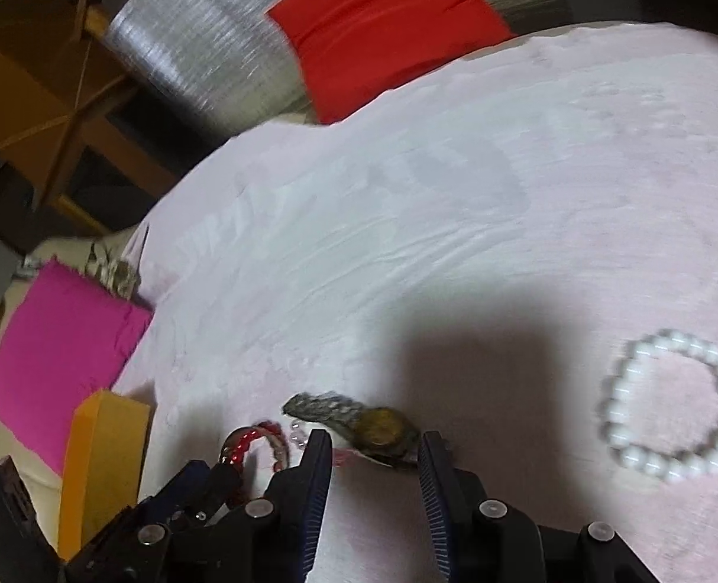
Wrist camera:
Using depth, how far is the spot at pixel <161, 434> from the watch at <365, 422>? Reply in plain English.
My estimate is 26.2 cm.
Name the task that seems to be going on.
Picking up a wristwatch
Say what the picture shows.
A black two-fingered gripper is held over a watch on a pale cloth-covered surface, with beaded bracelets nearby and red and pink cushions in the background.
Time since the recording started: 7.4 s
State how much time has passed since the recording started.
7.4 seconds
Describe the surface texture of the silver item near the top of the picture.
It has a shiny, crinkled, metallic-looking surface.
